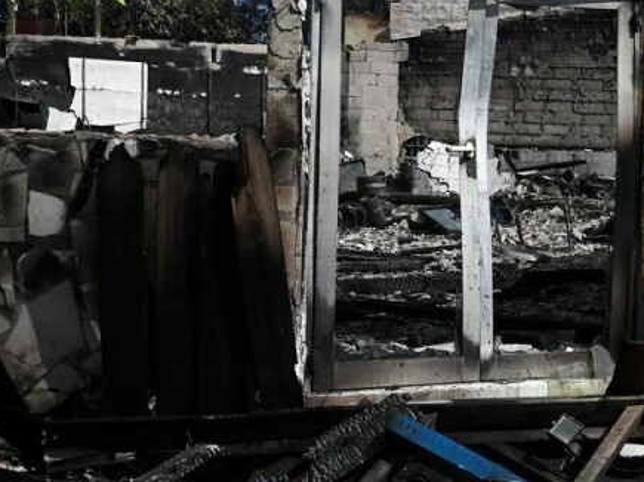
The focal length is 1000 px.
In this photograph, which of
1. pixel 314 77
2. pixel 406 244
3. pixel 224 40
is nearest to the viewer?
pixel 314 77

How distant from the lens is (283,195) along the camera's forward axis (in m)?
4.91

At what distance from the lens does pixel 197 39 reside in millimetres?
22168

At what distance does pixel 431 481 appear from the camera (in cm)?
421

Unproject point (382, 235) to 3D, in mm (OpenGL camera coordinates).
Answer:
(848, 71, -13962)

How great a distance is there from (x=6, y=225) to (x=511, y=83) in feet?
42.6

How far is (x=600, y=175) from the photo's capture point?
54.8ft

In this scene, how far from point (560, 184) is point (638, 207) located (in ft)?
36.5

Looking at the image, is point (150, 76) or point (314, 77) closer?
point (314, 77)

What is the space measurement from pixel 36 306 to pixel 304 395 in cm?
139

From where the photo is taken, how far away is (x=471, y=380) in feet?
17.4

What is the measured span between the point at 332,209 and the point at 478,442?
54.4 inches

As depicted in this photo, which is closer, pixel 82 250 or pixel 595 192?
pixel 82 250

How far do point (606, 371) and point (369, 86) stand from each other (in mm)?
12206

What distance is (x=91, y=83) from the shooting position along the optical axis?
1460 cm

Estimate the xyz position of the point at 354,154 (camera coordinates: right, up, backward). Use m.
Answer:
(0.56, 1.47, -17.09)

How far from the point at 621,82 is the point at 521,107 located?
1182cm

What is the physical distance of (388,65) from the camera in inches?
678

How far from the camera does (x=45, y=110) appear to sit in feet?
46.9

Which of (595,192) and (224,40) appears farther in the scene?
(224,40)

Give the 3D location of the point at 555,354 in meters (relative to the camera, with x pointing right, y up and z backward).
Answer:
(1.30, -0.63, -5.50)

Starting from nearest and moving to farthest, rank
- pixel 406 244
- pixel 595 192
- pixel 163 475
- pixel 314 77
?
pixel 163 475
pixel 314 77
pixel 406 244
pixel 595 192

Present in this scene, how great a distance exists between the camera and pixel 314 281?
5.06 metres
